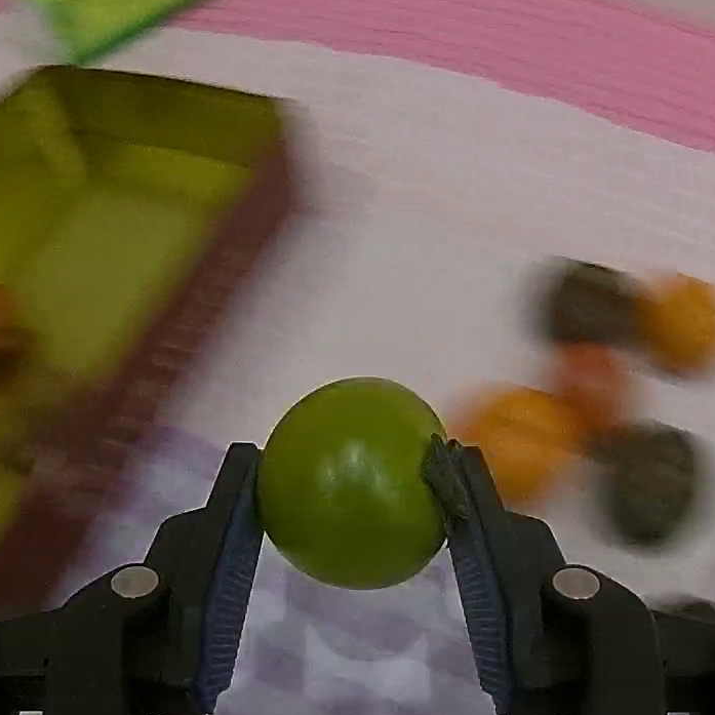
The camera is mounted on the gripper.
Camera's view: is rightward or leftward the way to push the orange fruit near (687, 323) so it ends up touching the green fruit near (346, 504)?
leftward
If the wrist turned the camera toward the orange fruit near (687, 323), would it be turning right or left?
right
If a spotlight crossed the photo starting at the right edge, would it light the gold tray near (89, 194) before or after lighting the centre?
after
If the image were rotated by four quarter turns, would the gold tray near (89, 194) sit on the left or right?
left
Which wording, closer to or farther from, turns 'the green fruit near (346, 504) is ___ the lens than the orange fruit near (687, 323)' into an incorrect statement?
farther from
